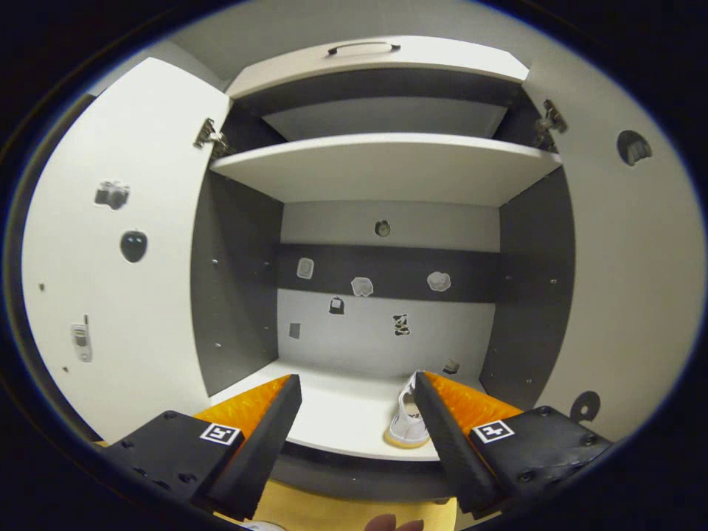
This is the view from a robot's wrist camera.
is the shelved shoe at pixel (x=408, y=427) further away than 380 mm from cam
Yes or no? no
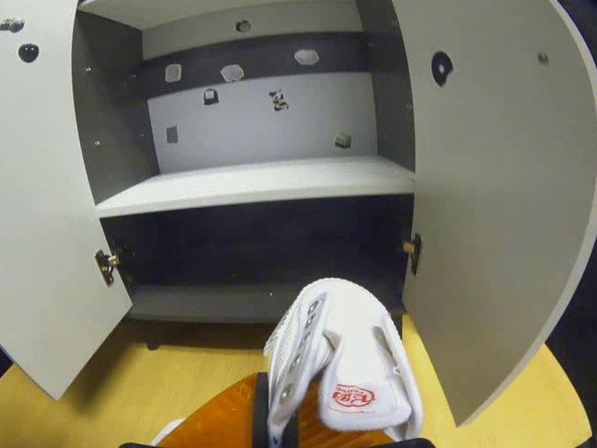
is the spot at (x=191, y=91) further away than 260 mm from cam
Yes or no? yes
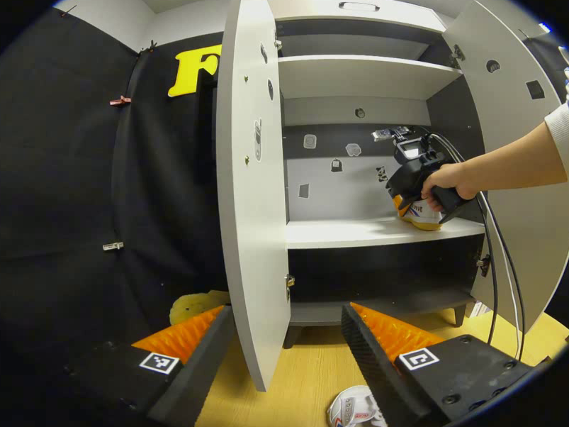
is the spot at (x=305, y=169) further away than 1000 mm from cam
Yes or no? no
